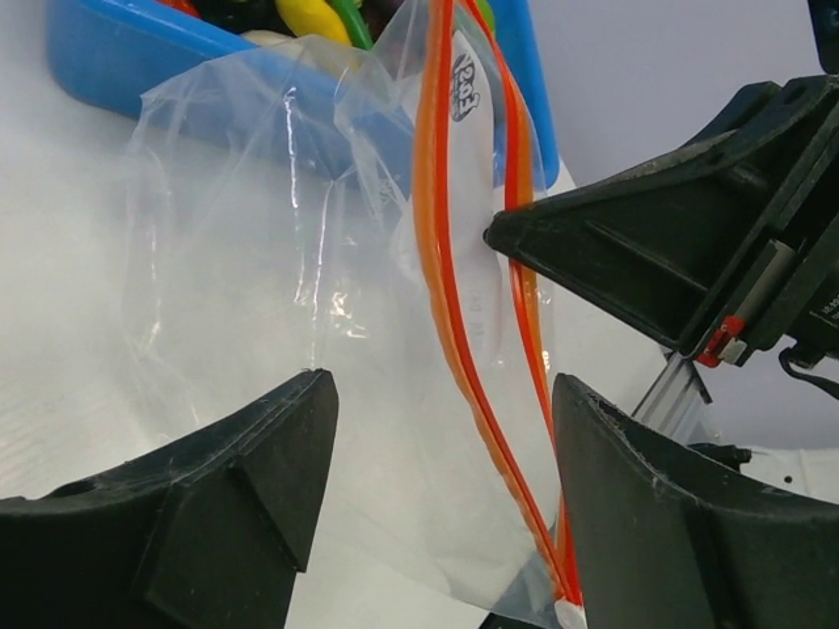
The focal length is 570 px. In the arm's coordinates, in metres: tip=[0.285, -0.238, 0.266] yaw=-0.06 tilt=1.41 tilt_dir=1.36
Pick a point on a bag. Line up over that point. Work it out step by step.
Bag: at (273, 300)
Where the gripper would land: (154, 498)
Error right in the picture ≈ 0.044 m
Error up in the picture ≈ 0.138 m
Picture right, in the arm's axes = (cos(yaw), sin(yaw)) = (cos(-0.06), sin(-0.06)) = (0.998, -0.060)
Picture up, in the arm's axes = (-sin(yaw), cos(yaw)) = (0.060, 0.998)
Move = error right × picture right + error up × picture up = 0.044 × (0.998, -0.060) + 0.138 × (0.060, 0.998) = (0.052, 0.135) m
New position = tip + move = (0.285, -0.238) + (0.052, 0.135) = (0.337, -0.103) m
Length of the move = √(0.052² + 0.135²) = 0.145 m
Lined up to begin with (within 0.02 m)? 0.145 ≥ 0.02, so no
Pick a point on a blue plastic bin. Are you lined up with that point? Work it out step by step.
Blue plastic bin: at (122, 42)
Where the gripper would land: (154, 498)
Error right in the picture ≈ -0.092 m
Error up in the picture ≈ 0.218 m
Picture right, in the arm's axes = (cos(yaw), sin(yaw)) = (cos(-0.06), sin(-0.06)) = (0.998, -0.060)
Picture up, in the arm's axes = (-sin(yaw), cos(yaw)) = (0.060, 0.998)
Move = error right × picture right + error up × picture up = -0.092 × (0.998, -0.060) + 0.218 × (0.060, 0.998) = (-0.079, 0.223) m
New position = tip + move = (0.285, -0.238) + (-0.079, 0.223) = (0.206, -0.015) m
Length of the move = √((-0.079)² + 0.223²) = 0.237 m
Lined up (within 0.02 m)? 0.237 ≥ 0.02, so no
